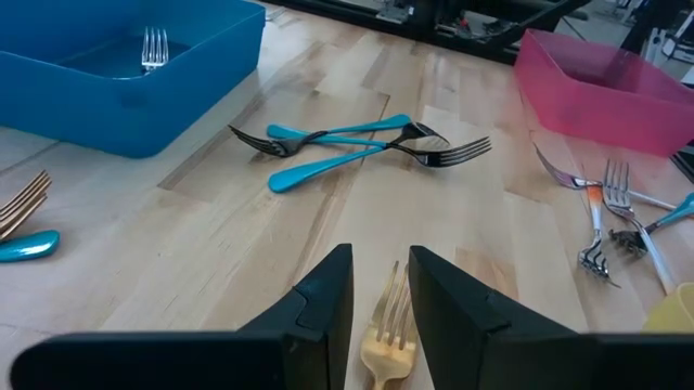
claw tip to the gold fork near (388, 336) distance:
4.0 inches.
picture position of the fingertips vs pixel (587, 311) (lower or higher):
Higher.
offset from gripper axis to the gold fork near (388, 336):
Right 0.4 inches, then down 3.2 inches.
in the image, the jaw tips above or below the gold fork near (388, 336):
Above.
